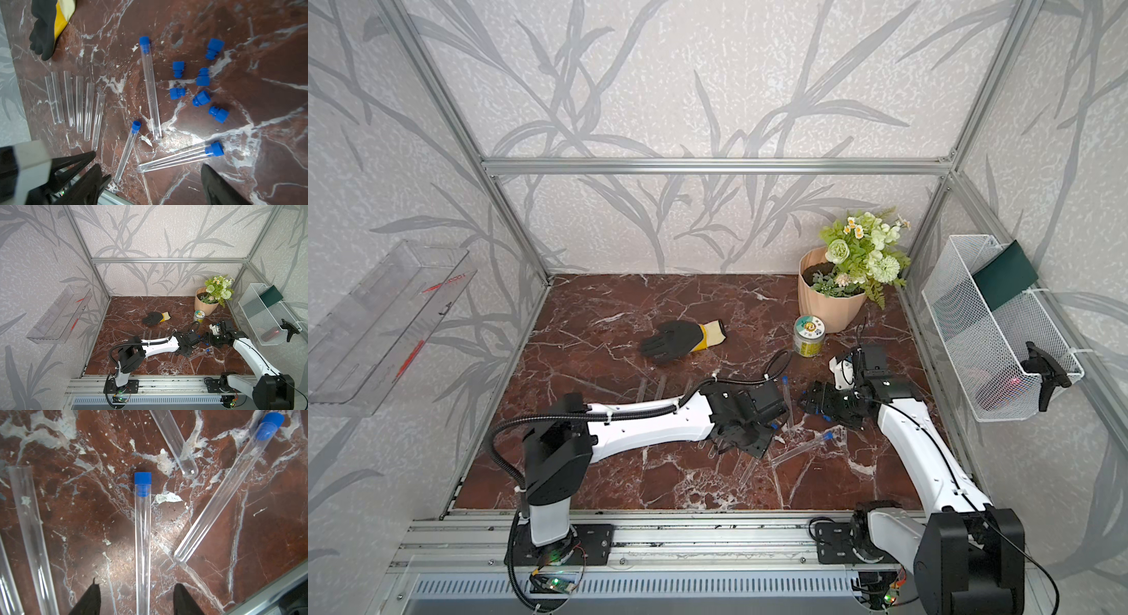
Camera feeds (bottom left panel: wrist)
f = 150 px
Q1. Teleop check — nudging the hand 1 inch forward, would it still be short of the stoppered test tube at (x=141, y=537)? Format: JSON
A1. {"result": true}

